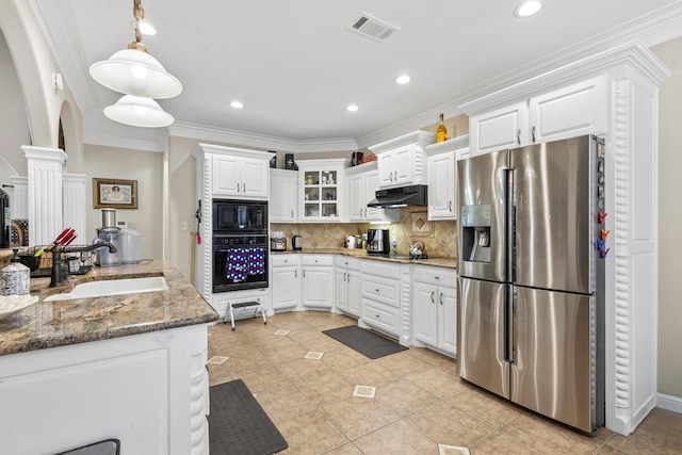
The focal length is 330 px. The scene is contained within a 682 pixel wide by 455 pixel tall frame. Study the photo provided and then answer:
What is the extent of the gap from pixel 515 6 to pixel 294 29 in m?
1.51

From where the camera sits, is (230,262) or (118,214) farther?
(118,214)

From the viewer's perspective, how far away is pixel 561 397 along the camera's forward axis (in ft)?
6.72

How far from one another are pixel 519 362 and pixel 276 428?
1657 mm

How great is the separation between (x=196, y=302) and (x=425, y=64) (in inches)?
108

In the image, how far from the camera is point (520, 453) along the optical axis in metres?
1.83

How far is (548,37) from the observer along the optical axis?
2520 mm

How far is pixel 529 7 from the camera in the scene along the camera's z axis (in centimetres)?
217

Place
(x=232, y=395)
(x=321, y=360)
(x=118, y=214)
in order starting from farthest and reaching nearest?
1. (x=118, y=214)
2. (x=321, y=360)
3. (x=232, y=395)

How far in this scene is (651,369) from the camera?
2.24m

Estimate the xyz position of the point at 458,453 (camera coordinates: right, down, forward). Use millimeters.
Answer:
(653, 1252, 1839)

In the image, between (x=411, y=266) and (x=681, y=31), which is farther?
(x=411, y=266)

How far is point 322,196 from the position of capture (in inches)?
204

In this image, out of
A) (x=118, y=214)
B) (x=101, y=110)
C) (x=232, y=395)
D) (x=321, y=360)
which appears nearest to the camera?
(x=232, y=395)

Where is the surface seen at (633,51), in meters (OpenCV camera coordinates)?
(1.74, -1.05, 1.97)

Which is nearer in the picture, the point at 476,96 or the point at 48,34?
the point at 48,34

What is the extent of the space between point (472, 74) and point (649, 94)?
135cm

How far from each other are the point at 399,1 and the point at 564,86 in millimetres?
1241

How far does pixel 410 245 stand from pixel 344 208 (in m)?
1.26

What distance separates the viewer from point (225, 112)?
4.14m

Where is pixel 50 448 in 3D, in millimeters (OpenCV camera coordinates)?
(-839, 637, 958)

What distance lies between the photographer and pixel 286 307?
481cm

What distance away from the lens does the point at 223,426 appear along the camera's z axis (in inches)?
82.6
